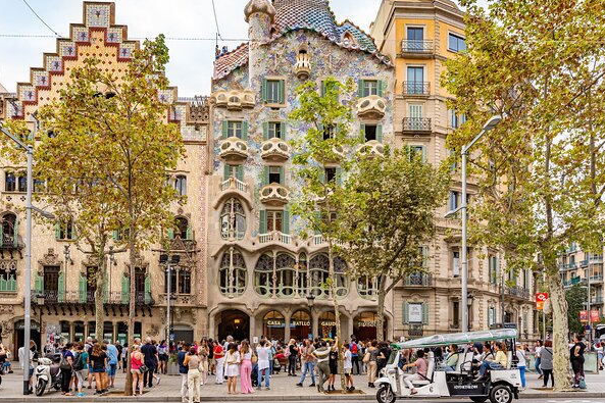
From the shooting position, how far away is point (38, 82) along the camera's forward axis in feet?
157

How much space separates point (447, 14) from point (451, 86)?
23917mm

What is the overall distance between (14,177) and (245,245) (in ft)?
51.1

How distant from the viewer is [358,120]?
4886 centimetres

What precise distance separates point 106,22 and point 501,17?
99.8 feet

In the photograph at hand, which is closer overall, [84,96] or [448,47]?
[84,96]

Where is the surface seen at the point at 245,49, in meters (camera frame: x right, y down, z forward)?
(-4.15, -11.05, 52.82)

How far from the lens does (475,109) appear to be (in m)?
27.9

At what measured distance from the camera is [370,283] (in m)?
47.7

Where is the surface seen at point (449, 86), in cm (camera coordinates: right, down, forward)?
(555, -436, 2763)

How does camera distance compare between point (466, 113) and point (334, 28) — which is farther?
point (334, 28)

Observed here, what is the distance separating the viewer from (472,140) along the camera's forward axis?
27887mm

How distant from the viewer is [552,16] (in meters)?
25.0

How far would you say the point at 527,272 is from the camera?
184ft

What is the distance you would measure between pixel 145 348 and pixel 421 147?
2661 cm

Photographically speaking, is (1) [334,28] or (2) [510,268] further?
(1) [334,28]

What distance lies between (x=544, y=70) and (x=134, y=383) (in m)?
17.5

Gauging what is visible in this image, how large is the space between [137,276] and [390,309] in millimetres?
16445

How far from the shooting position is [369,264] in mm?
35500

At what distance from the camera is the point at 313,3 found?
53.1 m

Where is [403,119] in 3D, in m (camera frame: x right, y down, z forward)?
(6.70, -5.42, 48.44)
